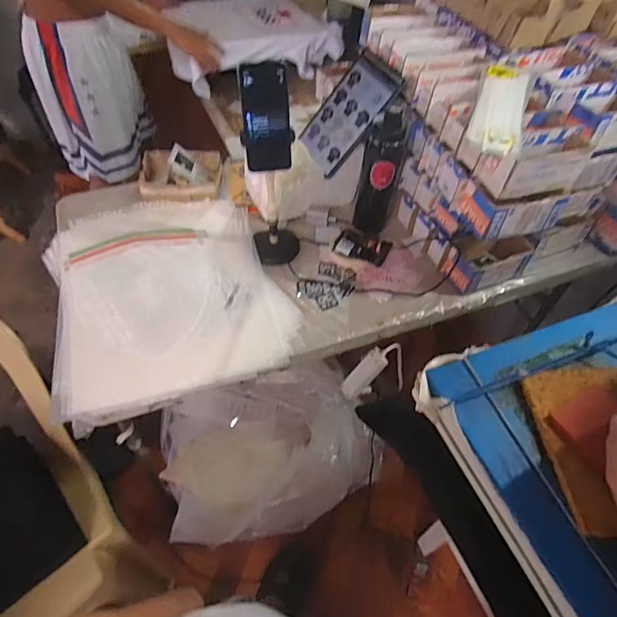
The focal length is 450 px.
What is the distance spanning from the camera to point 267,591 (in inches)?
48.38

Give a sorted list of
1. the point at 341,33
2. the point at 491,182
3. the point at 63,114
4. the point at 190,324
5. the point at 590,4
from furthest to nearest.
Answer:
the point at 341,33 → the point at 63,114 → the point at 590,4 → the point at 190,324 → the point at 491,182

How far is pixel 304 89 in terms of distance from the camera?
4.884 feet

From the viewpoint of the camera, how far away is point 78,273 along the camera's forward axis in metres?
0.931

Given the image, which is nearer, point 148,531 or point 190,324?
point 190,324

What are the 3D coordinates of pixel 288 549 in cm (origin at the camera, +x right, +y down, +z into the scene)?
(-5.7, 69.0, 129.1)

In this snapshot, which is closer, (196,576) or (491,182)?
(491,182)

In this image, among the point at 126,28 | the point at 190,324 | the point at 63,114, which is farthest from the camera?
the point at 126,28

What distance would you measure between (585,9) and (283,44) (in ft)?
2.880

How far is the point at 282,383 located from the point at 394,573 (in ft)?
2.148

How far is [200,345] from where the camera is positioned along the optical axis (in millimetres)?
818

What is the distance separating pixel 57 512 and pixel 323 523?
2.435 feet

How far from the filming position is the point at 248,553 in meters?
1.330

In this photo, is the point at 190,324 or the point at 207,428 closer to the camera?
the point at 190,324

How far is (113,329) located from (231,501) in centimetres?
40.1

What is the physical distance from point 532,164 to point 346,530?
1.155m

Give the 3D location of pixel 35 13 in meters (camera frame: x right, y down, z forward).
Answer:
(-0.762, -0.823, 1.272)

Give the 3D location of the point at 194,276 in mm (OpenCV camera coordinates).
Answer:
(-233, -66, 930)

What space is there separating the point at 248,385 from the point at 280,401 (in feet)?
0.320

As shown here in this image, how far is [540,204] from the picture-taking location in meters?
0.771

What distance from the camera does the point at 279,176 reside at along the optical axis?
3.202 ft

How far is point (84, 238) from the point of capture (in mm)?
997

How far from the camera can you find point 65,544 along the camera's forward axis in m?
1.012
